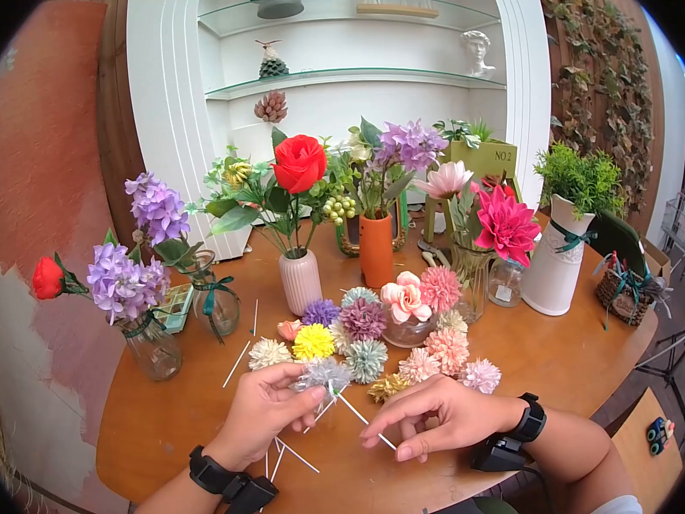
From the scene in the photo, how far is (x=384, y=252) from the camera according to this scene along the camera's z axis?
477 mm

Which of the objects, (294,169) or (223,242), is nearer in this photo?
(294,169)

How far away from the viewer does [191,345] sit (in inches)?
15.88

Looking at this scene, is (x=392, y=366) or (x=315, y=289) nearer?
(x=392, y=366)

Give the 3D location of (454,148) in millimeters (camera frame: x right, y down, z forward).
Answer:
(224, -218, 461)

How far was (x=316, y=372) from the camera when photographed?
0.235 metres

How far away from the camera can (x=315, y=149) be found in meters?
0.243

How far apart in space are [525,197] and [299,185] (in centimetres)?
71.2

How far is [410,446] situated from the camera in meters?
0.170

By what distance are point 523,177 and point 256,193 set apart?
70.7 centimetres

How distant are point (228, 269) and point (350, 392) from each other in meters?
0.430

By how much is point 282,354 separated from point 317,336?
0.191 feet

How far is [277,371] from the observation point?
0.796ft

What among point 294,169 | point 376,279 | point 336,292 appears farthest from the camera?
point 336,292

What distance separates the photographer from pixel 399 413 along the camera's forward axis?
188 millimetres

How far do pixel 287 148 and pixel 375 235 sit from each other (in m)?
0.258

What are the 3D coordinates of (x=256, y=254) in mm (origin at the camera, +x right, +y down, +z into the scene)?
(-220, -8, 651)

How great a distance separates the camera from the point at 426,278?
33.8cm

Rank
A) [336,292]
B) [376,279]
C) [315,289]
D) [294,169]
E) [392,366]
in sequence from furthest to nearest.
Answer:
[336,292]
[376,279]
[315,289]
[392,366]
[294,169]

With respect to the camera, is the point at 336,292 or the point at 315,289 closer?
the point at 315,289

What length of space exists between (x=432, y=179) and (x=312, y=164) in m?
0.193

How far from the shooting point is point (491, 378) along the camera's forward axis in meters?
0.264

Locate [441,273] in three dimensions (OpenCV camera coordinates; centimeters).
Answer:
(13.2, 2.1, 33.3)
